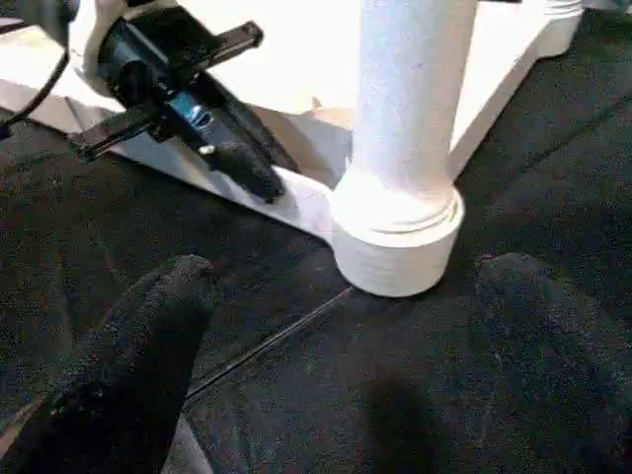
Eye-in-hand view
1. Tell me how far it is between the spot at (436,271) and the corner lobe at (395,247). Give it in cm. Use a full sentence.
Taking depth into account, the spot at (436,271) and the corner lobe at (395,247) are 3.5 cm apart.
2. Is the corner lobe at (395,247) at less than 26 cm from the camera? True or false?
True
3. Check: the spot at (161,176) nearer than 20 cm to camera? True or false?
False
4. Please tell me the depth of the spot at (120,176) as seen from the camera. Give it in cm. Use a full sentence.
The camera sees the spot at (120,176) at a depth of 31.6 cm.
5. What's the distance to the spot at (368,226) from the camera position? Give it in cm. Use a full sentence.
The z-distance from the camera to the spot at (368,226) is 19.8 cm.
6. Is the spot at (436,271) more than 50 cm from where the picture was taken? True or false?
False
